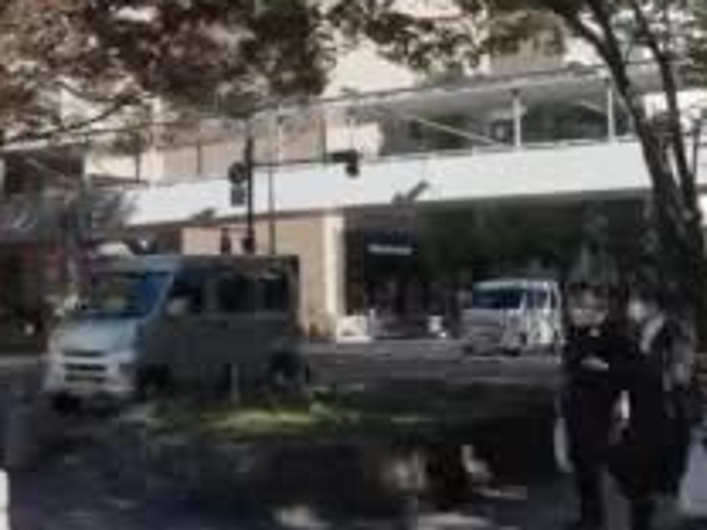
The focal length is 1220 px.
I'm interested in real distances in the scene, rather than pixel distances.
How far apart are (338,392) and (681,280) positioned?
1157 cm

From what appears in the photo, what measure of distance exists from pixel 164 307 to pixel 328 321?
81.6ft

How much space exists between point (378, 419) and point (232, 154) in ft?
115

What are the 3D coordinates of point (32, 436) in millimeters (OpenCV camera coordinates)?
(-2792, 1503, 10486)

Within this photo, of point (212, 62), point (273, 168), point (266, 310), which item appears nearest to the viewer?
point (266, 310)

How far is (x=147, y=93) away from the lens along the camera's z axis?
991 inches

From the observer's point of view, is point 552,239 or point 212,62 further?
point 552,239

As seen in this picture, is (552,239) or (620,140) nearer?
(620,140)

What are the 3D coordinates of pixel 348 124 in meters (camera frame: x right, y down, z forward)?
(-0.23, -5.05, 43.88)

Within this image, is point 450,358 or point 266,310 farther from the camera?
point 450,358

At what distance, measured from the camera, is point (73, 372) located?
561 inches

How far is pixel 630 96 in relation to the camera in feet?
65.9

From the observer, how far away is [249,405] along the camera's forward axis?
10.8 meters

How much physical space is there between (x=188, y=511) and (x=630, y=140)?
28.1 meters

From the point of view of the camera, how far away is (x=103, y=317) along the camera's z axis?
14589mm

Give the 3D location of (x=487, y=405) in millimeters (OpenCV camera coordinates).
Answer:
(1084, 1165, 10741)

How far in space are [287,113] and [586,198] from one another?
9.33m

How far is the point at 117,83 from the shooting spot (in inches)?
1096

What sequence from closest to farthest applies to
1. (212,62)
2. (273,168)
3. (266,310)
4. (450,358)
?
(266,310), (212,62), (450,358), (273,168)

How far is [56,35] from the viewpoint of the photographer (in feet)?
81.4

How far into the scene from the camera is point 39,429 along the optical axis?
10684 mm

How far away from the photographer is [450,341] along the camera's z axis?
1516 inches

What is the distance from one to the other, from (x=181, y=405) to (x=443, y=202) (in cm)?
2672
